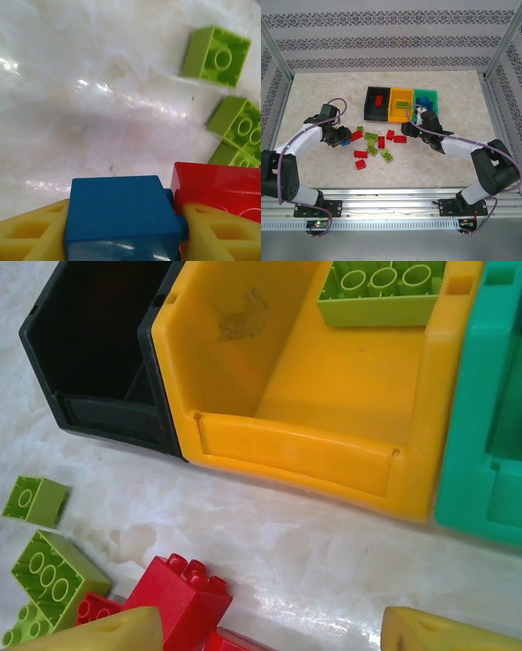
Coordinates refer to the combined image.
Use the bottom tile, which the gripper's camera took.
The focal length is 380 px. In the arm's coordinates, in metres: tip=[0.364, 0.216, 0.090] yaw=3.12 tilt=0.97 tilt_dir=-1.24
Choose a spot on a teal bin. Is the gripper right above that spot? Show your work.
Teal bin: pixel (471, 442)
Going straight down, the gripper lands at: (354, 638)
Gap right in the image ~ 0.055 m
Gap up in the image ~ 0.050 m
Image right, in the arm's axes = (cos(yaw), sin(yaw)) = (cos(3.12), sin(3.12)) = (-1.000, 0.022)
Image up, in the arm's axes = (-sin(yaw), cos(yaw)) = (-0.022, -1.000)
Move = gap right * image right + gap up * image up = 0.055 * (-1.000, 0.022) + 0.050 * (-0.022, -1.000) = (-0.056, -0.049) m
Goal = tip + move = (0.364, 0.216) + (-0.056, -0.049) = (0.308, 0.167) m
Distance to move = sqrt((-0.056)**2 + (-0.049)**2) = 0.074 m
Lined up (within 0.02 m)? 0.074 >= 0.02, so no
